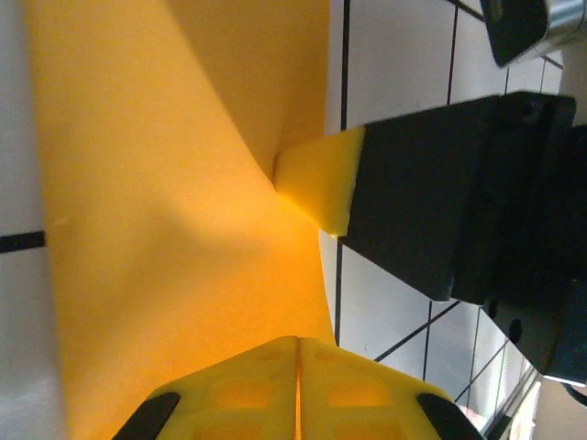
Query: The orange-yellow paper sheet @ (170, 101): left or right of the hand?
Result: left
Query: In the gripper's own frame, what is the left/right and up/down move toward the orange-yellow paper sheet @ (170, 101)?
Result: left by 36 millimetres; up by 58 millimetres
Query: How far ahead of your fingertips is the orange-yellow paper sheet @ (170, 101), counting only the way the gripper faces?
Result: ~37 millimetres
